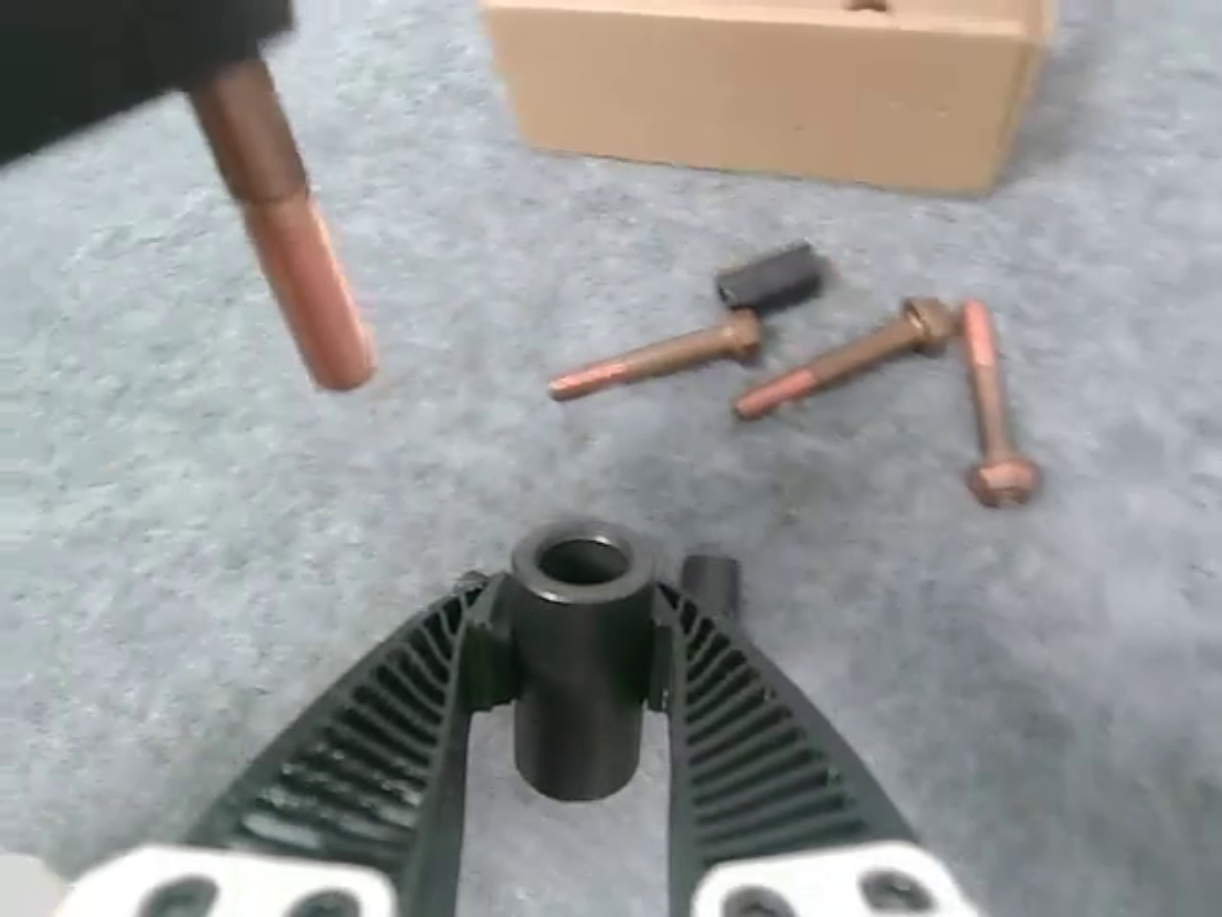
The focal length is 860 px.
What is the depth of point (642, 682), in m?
0.125
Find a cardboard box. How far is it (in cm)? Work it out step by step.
Location: (905, 96)
Endpoints: (510, 96), (1026, 96)
Apparent span = 1026 - 510 = 516 px
True span ≈ 18.4 cm
Depth = focal length · true span / apparent span = 860 · 18.4 / 516 = 30.7 cm
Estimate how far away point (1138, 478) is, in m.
0.259
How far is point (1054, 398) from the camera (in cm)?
27.5
